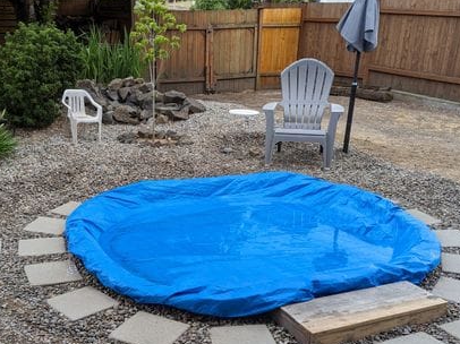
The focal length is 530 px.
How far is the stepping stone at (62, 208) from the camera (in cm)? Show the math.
Edges: (53, 215), (79, 201)
Real size ≈ 21.9 cm
Size in pixels = √((79 - 53)² + (215 - 201)²) = 30 px
Depth = focal length × real size / size in pixels = 530 × 21.9 / 30 = 386.9 cm
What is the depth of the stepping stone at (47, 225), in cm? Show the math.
Edges: (27, 224), (64, 229)
Real size ≈ 25.2 cm
Size in pixels = √((64 - 27)² + (229 - 224)²) = 37 px
Depth = focal length × real size / size in pixels = 530 × 25.2 / 37 = 361.0 cm
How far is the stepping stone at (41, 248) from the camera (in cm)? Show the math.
Edges: (18, 249), (65, 245)
Real size ≈ 29.5 cm
Size in pixels = √((65 - 18)² + (249 - 245)²) = 47 px
Depth = focal length × real size / size in pixels = 530 × 29.5 / 47 = 332.7 cm
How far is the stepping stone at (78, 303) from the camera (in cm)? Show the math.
Edges: (47, 301), (117, 303)
Real size ≈ 34.7 cm
Size in pixels = √((117 - 47)² + (303 - 301)²) = 70 px
Depth = focal length × real size / size in pixels = 530 × 34.7 / 70 = 262.7 cm
